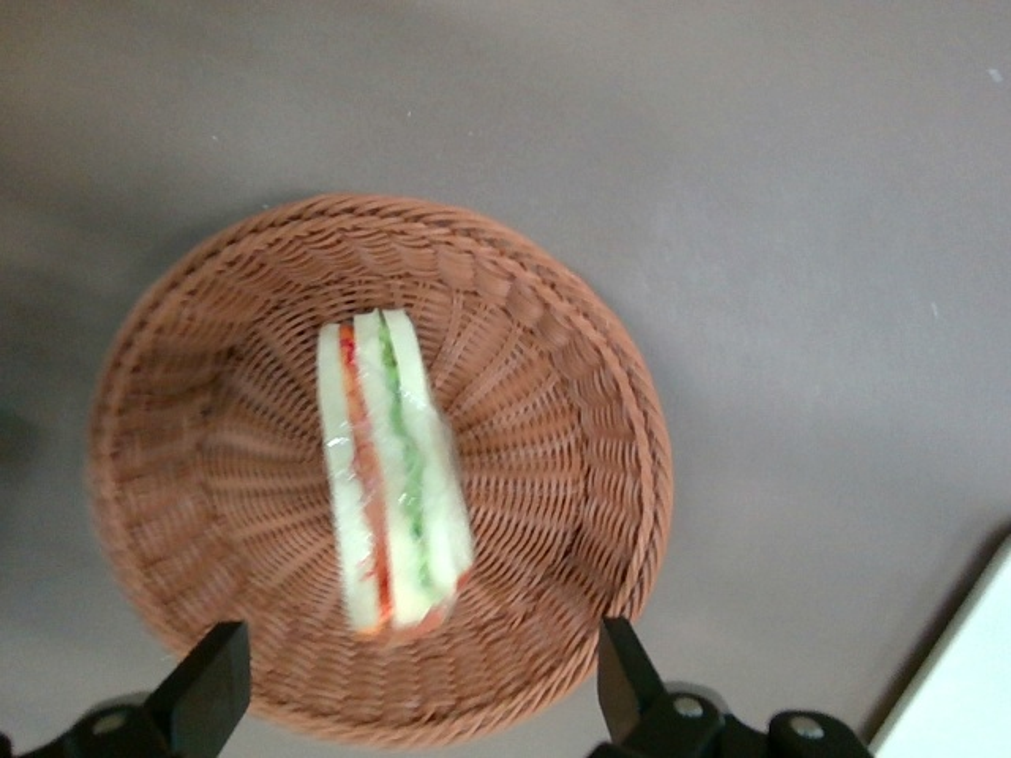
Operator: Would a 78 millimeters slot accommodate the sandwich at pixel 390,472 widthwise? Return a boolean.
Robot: True
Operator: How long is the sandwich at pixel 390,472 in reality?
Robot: It measures roughly 148 millimeters.
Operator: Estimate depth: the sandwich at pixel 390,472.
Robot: I'd say 261 millimeters.
